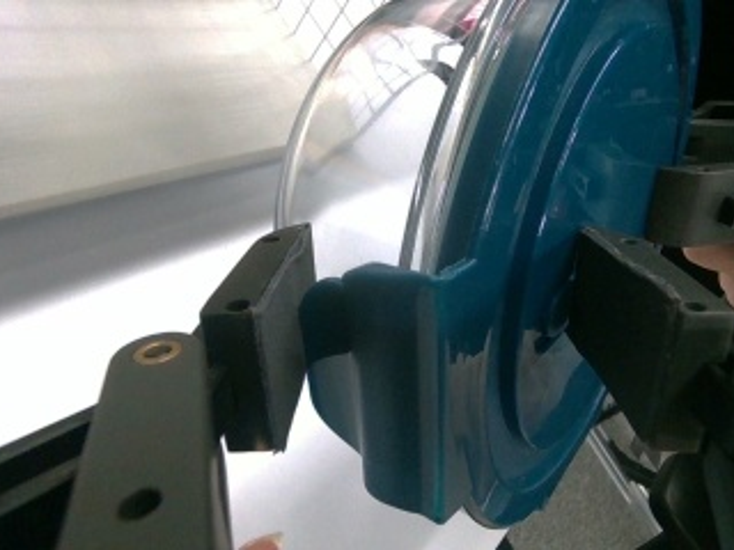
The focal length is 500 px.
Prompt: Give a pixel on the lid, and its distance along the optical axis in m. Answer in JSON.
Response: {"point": [569, 207], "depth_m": 0.099}

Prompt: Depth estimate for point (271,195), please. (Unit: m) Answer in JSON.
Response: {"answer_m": 0.335}

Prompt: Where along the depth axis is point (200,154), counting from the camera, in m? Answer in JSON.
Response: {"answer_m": 0.305}

